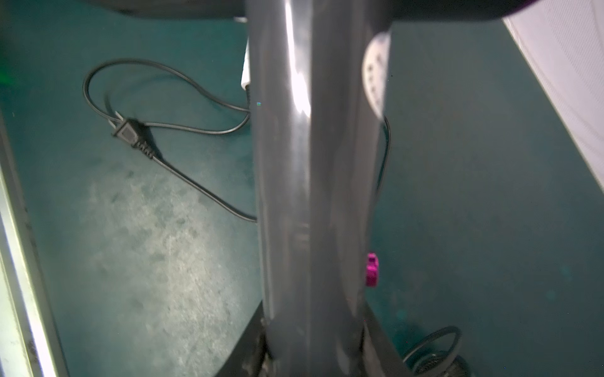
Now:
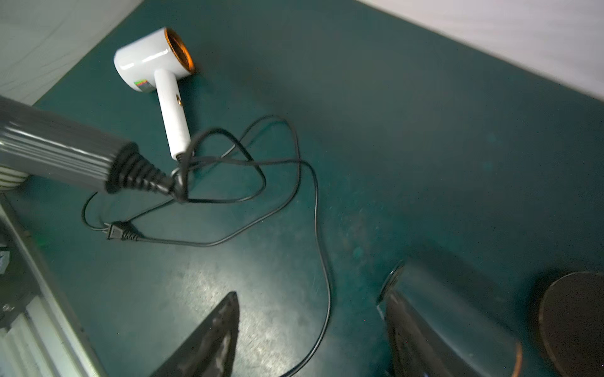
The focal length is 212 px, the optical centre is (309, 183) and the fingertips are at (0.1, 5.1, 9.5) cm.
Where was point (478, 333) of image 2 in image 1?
out of view
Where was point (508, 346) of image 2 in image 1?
out of view
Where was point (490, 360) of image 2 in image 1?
out of view
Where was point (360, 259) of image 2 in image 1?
[401, 322]
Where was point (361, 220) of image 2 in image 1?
[418, 282]
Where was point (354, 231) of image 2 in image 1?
[406, 290]
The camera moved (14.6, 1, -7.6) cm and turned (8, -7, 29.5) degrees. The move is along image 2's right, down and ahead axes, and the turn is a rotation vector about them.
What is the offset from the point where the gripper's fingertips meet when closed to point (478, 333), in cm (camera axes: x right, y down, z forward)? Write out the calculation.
Match in image 1: out of view, so can't triangulate
Depth ≈ 20.3 cm
Right of the camera ≈ 16.1 cm
Down from the camera ≈ 13.5 cm
From the fingertips = (right, down, depth) - fingertips = (16.1, 13.5, 20.3) - (0.1, 5.1, 9.5) = (16.0, 8.4, 10.8) cm
Is that point where the fingertips would close? no
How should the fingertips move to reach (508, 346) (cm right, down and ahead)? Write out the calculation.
Match in image 1: out of view, so can't triangulate
Depth ≈ 19.7 cm
Right of the camera ≈ 18.5 cm
Down from the camera ≈ 14.2 cm
From the fingertips = (right, down, depth) - fingertips = (18.5, 14.2, 19.7) - (0.1, 5.1, 9.5) = (18.4, 9.1, 10.2) cm
Is that point where the fingertips would close? no
